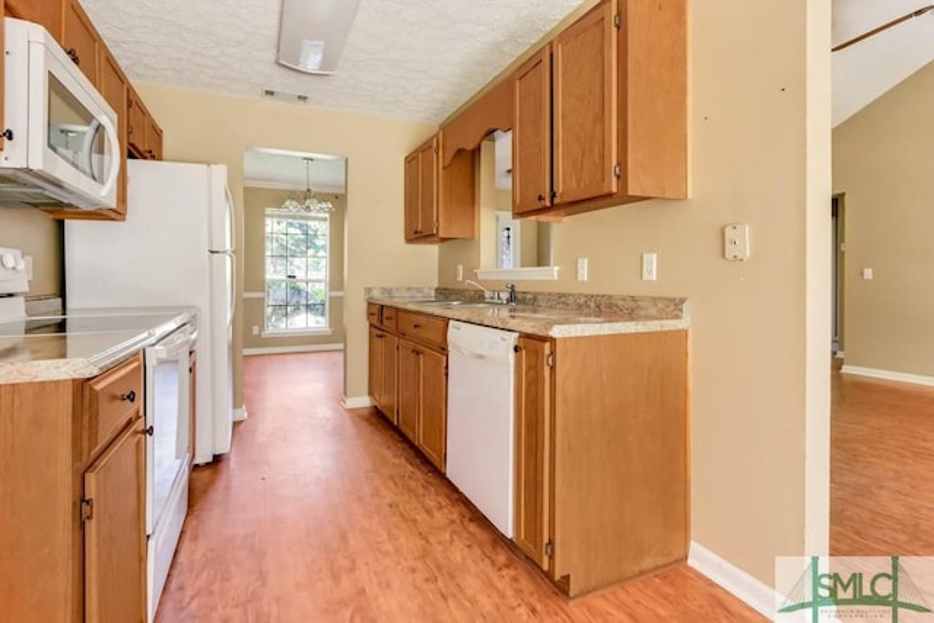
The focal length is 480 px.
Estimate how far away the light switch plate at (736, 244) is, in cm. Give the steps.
Endpoints: (736, 223), (736, 261)
Real size ≈ 12.4 cm
Size in the image = 261 − 223 = 38 px
Distance = focal length × real size / size in the image = 480 × 12.4 / 38 = 156.6 cm
